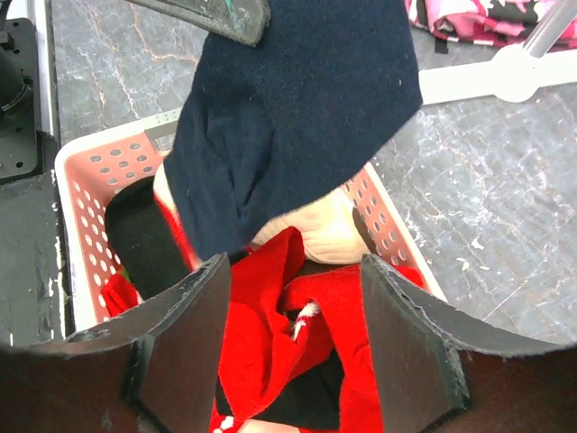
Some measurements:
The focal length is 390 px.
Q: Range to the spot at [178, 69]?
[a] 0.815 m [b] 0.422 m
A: [b] 0.422 m
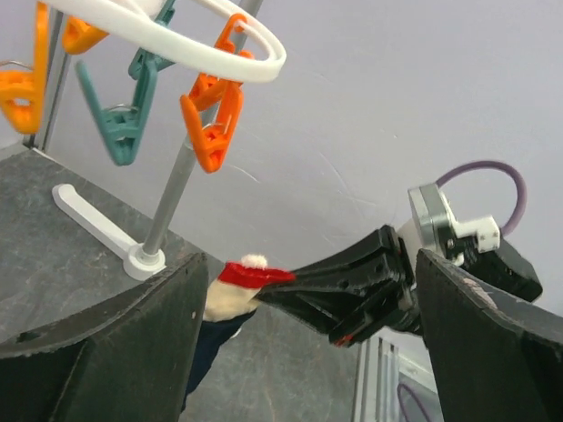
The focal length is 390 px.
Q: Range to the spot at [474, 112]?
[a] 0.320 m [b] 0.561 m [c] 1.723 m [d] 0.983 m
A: [b] 0.561 m
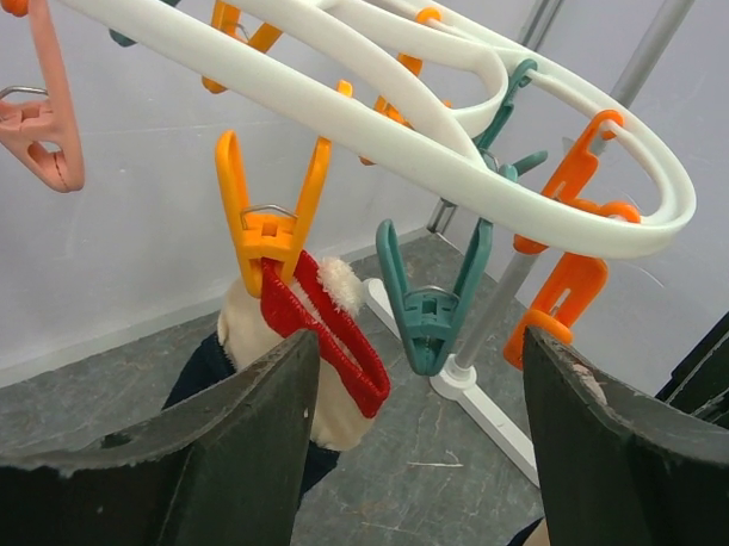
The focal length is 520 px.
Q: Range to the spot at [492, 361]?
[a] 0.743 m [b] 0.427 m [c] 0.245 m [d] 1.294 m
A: [a] 0.743 m
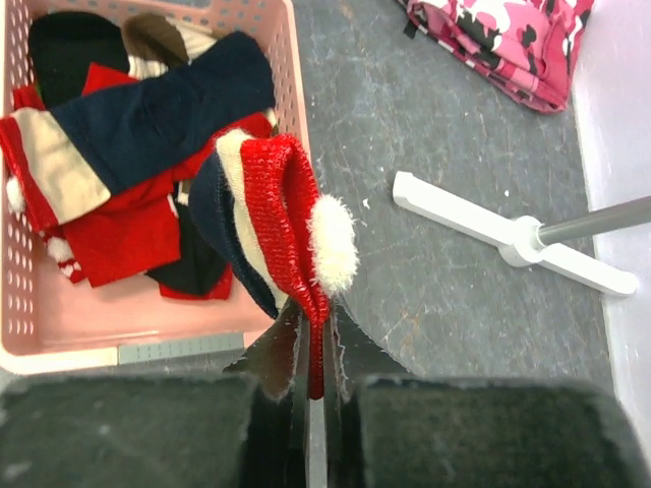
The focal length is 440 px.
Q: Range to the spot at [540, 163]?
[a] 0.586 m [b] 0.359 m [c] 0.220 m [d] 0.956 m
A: [a] 0.586 m
